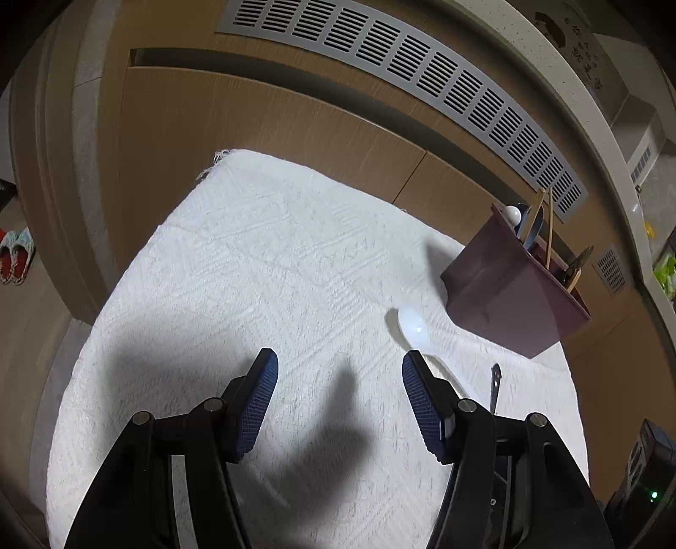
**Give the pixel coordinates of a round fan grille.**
I can't see the round fan grille here.

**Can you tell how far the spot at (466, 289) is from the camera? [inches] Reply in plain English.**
The spot at (466, 289) appears at a camera distance of 9.0 in.

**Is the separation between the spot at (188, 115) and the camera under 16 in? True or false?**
true

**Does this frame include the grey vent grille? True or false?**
true

